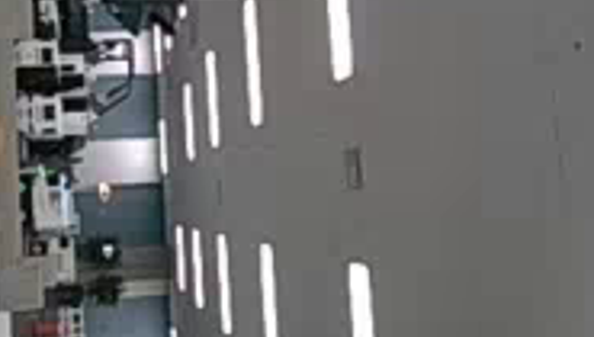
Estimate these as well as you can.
Camera distance of the spot at 383,129 (centimeters)? The distance from the camera to the spot at 383,129 comes out to 401 centimeters.
Where along the depth axis is the spot at 319,81, counting from the camera (centimeters)? The estimated depth of the spot at 319,81 from the camera is 502 centimeters.
Check which of the spot at 492,62 and the spot at 399,184 is farther from the camera. From the camera's viewpoint, the farther of the spot at 492,62 and the spot at 399,184 is the spot at 399,184.
